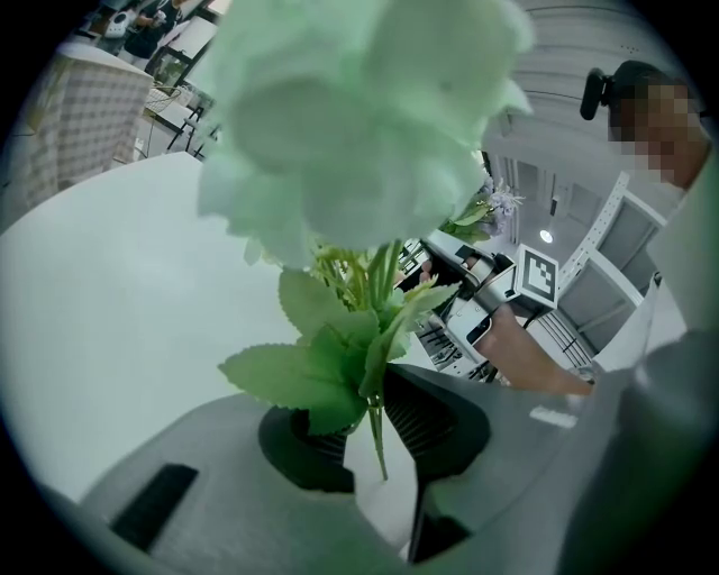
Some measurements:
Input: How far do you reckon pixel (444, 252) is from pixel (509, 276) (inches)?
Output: As the crow flies, pixel (444, 252) to pixel (509, 276) is 3.2 in.
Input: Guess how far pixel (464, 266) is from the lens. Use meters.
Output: Pixel (464, 266) sits 0.187 m from the camera.
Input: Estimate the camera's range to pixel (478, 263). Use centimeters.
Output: The camera sees pixel (478, 263) at a depth of 18.2 cm.
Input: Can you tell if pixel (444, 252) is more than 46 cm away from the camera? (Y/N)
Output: N
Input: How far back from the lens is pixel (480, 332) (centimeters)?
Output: The z-distance from the camera to pixel (480, 332) is 17.0 cm.
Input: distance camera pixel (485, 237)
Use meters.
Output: The distance from the camera to pixel (485, 237) is 0.230 m.
